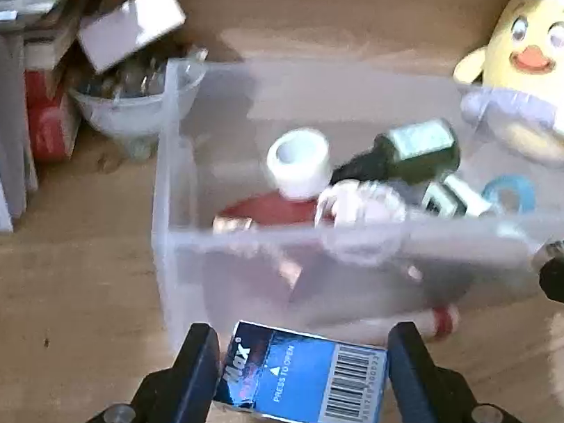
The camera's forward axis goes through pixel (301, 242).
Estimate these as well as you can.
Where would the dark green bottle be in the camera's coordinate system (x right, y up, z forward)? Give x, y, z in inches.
(2.9, 1.9, 10.9)
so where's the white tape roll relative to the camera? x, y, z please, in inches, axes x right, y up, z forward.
(-0.1, 1.4, 9.8)
